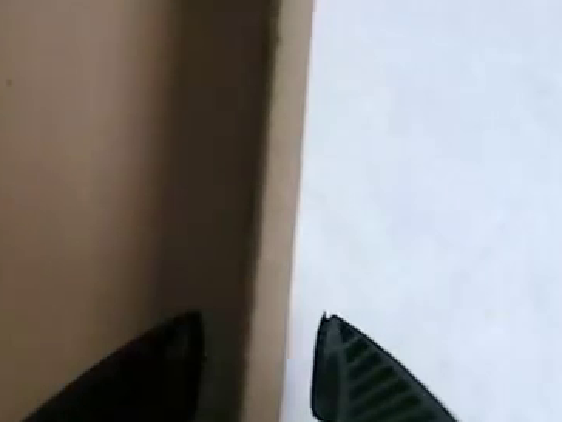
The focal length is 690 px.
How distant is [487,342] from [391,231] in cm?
3.3

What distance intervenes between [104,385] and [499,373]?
3.57 inches

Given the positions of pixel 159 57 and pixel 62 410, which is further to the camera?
pixel 159 57

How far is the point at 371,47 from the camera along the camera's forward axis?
6.80 inches

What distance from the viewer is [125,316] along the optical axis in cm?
14.8

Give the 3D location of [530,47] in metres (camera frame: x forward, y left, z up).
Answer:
(0.174, -0.060, 0.039)

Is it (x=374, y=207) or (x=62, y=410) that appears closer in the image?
(x=62, y=410)

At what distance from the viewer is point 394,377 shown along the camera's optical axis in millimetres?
114

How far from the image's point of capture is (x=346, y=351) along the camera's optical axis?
12.1cm

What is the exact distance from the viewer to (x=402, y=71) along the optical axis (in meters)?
0.172

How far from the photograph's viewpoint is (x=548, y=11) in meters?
0.176

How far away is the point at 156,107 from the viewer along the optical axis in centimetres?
16.8

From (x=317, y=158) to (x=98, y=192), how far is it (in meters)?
0.052

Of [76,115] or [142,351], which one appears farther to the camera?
[76,115]

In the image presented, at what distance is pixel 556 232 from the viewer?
0.163 metres

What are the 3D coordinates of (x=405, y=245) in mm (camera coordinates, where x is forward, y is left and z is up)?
(162, -29, -8)

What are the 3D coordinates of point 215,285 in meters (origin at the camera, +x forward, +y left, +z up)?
(0.147, 0.014, -0.016)

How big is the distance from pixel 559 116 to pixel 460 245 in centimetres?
3.9

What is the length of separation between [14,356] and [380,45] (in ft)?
0.364

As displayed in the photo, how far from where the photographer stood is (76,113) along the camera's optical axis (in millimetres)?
166
